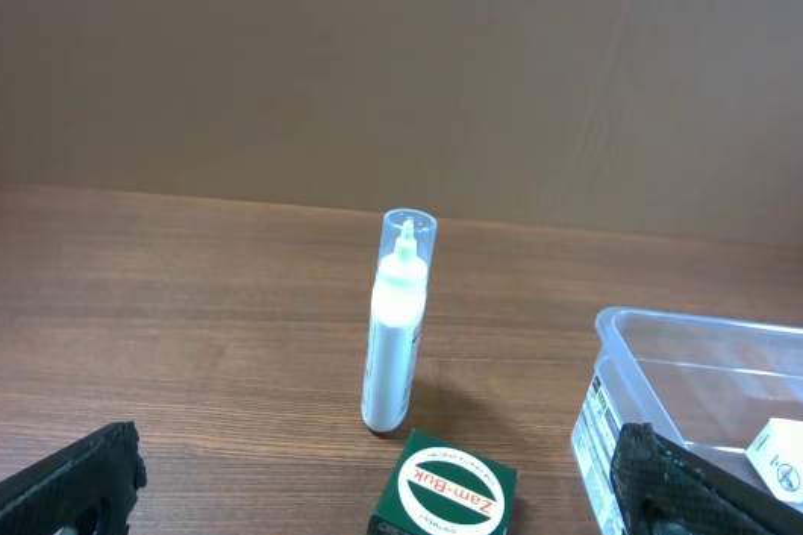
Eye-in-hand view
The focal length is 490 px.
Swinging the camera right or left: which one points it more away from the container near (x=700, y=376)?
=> left
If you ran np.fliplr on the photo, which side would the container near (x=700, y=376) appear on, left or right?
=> left
